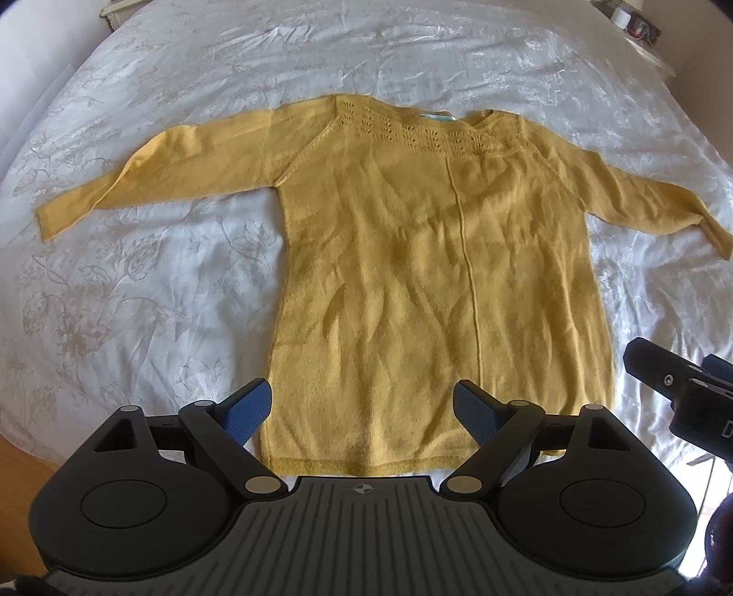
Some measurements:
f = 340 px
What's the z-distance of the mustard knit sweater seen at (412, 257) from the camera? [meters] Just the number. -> 0.352
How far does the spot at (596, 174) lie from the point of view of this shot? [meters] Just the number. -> 0.428
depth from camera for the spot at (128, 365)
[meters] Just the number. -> 0.287
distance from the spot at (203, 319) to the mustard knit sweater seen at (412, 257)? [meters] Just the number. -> 0.227
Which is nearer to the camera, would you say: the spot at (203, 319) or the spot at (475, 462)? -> spot at (475, 462)
